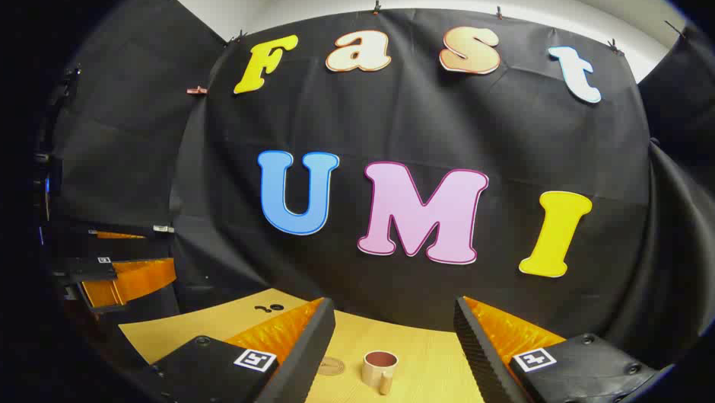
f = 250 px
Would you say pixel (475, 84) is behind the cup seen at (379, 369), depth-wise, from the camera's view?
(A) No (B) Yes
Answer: B
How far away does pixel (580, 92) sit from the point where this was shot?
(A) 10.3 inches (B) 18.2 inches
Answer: B
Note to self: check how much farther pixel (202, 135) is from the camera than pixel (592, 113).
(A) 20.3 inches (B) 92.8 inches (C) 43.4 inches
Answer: A
